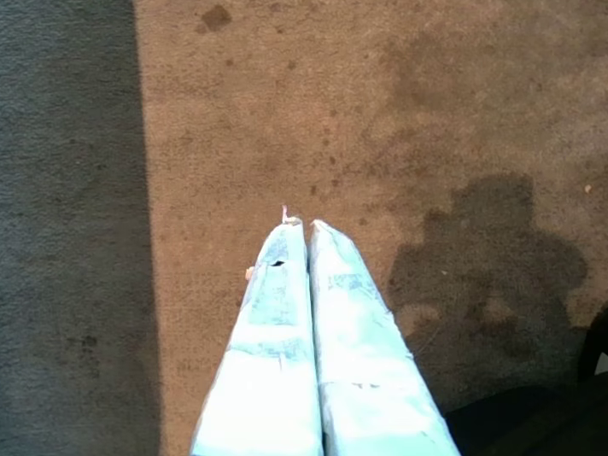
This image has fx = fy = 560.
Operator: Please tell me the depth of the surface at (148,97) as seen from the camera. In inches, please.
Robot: That's 19.6 in.
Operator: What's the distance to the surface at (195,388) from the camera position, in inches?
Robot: Close to 21.9 in.
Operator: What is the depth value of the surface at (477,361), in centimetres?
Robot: It's about 57.0 cm away.
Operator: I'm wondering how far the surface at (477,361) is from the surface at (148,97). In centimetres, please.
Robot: They're about 40.9 cm apart.
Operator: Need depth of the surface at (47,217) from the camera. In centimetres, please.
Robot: Its depth is about 51.2 cm.
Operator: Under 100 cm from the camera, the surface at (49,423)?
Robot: Yes
